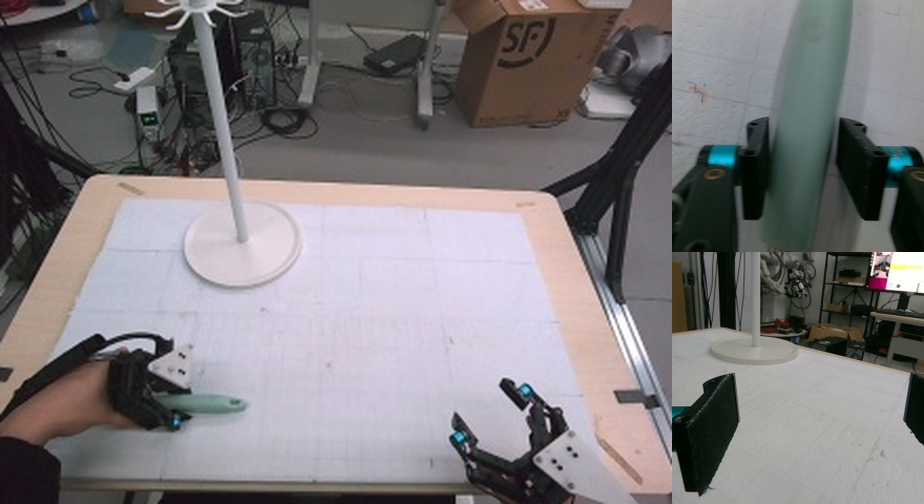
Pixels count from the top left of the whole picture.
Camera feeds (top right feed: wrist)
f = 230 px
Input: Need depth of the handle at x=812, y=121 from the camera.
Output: About 7.7 centimetres.
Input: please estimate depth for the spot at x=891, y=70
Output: About 11.6 centimetres.
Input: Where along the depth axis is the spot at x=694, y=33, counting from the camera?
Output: About 11.0 centimetres.
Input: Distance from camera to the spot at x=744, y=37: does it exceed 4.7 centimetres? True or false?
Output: True.
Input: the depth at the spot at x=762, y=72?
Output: About 11.2 centimetres.
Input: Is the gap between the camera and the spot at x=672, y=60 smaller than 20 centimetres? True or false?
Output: True.
